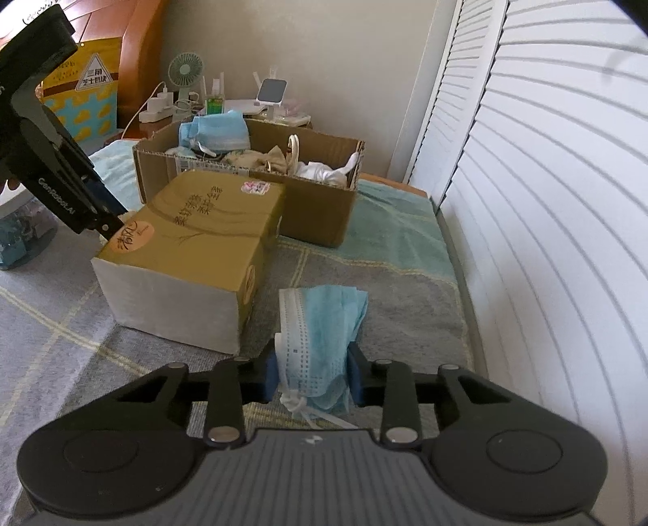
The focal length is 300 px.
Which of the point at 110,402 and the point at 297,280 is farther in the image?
the point at 297,280

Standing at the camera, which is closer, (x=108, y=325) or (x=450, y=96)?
(x=108, y=325)

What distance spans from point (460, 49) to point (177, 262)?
2.534 ft

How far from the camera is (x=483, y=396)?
0.071 m

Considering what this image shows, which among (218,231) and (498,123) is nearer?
(218,231)

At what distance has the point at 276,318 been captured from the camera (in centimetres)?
20.8

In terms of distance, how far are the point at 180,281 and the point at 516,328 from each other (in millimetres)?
229

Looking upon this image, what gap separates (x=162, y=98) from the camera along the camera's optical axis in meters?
0.686

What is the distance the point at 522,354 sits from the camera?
0.571ft

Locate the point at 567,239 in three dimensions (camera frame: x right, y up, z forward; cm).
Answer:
(17.0, 2.7, 14.7)

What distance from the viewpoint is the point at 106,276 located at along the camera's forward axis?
0.149m

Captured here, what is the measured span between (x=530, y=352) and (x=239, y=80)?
1.017 meters

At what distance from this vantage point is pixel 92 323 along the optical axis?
0.175 meters

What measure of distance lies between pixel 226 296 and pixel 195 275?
20mm

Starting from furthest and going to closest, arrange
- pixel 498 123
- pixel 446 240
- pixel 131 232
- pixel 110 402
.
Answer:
1. pixel 446 240
2. pixel 498 123
3. pixel 131 232
4. pixel 110 402

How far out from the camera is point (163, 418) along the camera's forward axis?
58 millimetres

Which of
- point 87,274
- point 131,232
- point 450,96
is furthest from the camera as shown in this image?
point 450,96

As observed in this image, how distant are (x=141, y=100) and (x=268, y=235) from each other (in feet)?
2.830

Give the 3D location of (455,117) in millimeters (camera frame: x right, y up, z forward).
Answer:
(294, 334, 511)

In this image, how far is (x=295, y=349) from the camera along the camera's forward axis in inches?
4.91

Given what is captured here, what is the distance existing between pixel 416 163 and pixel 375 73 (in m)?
0.307

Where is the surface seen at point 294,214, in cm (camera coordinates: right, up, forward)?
(-1.6, 5.7, 26.3)

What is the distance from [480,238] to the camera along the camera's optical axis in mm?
284
